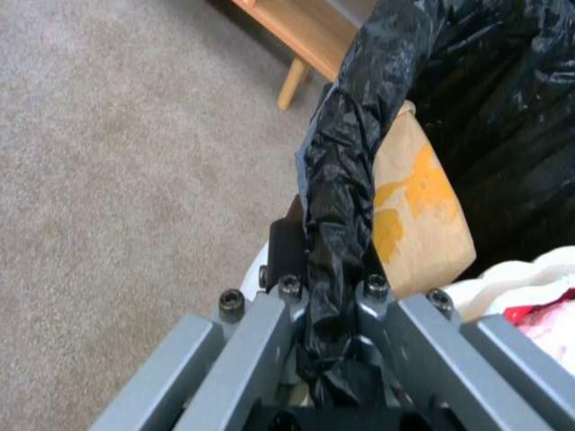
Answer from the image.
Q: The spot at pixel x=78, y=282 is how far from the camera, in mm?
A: 429 mm.
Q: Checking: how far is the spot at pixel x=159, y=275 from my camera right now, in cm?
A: 48 cm.
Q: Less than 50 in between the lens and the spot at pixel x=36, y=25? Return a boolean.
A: True
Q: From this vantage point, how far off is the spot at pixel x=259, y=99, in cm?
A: 80 cm.
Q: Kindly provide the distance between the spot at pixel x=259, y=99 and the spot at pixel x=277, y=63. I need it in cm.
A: 17 cm.
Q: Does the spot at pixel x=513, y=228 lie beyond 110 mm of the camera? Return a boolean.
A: True
